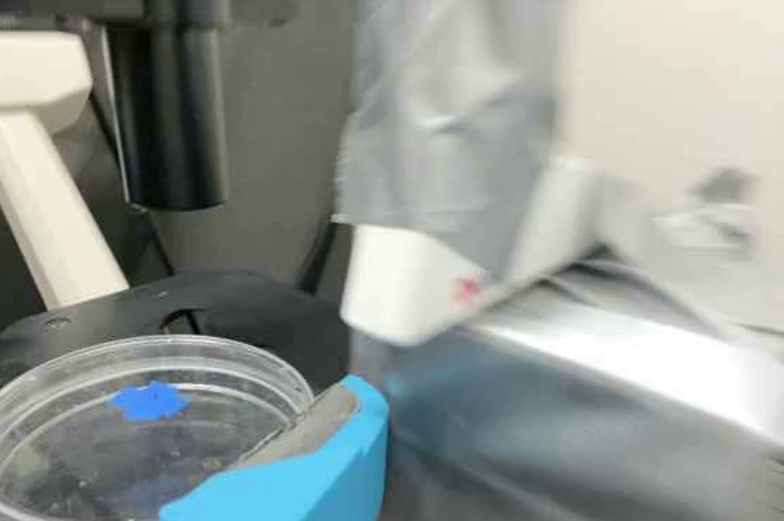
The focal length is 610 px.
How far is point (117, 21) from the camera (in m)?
0.221
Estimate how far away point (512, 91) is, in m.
0.126
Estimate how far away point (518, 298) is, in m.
0.158
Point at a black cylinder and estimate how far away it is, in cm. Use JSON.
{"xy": [165, 66], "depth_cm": 23.9}
